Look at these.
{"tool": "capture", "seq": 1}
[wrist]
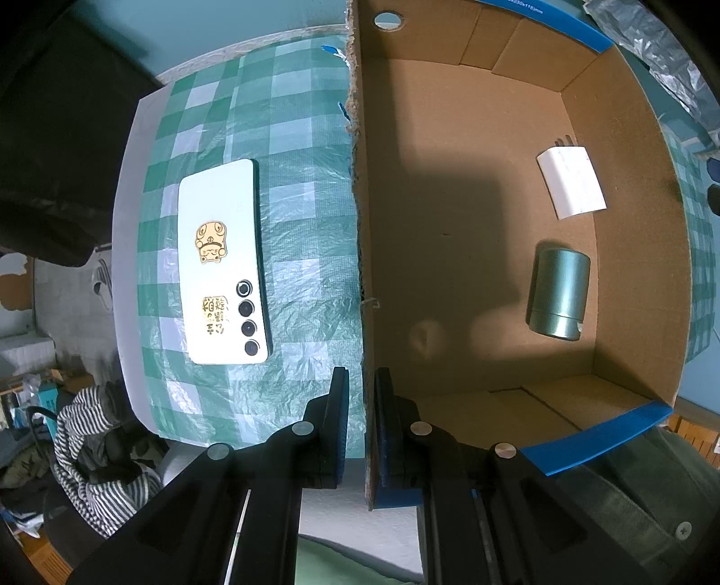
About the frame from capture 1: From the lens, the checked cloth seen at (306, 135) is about 19 cm away.
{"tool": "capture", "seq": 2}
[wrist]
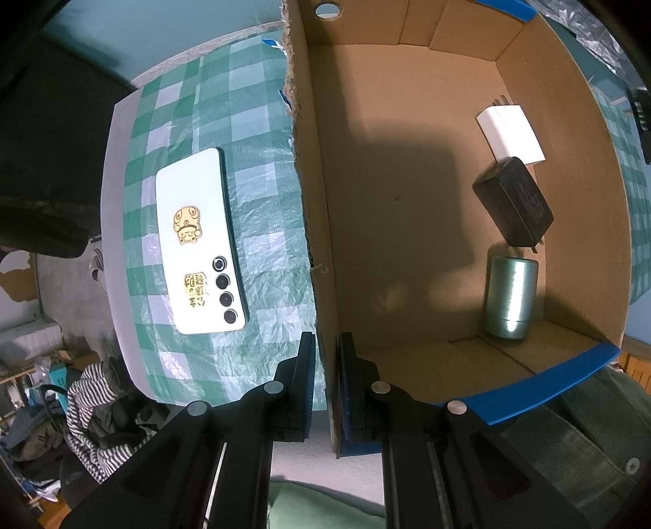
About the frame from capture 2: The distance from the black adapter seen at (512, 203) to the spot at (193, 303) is 27 cm.
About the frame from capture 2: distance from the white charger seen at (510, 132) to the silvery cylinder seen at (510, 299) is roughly 14 cm
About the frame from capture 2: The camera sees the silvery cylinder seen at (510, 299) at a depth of 15 cm.
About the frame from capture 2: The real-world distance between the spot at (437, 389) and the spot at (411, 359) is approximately 4 cm.
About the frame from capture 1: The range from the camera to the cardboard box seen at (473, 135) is 18 cm.
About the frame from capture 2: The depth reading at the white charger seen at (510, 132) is 14 cm.
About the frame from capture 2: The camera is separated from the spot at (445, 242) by 18 cm.
